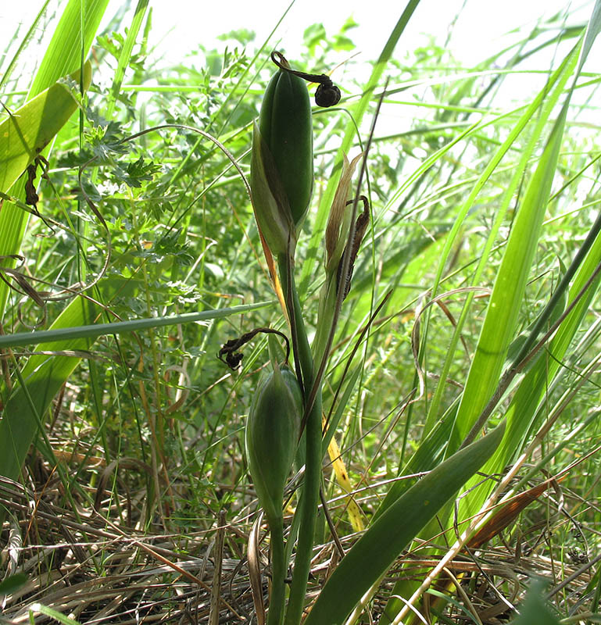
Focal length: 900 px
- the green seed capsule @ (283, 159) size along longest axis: 5.3cm.
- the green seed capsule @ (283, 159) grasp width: 1.6cm.
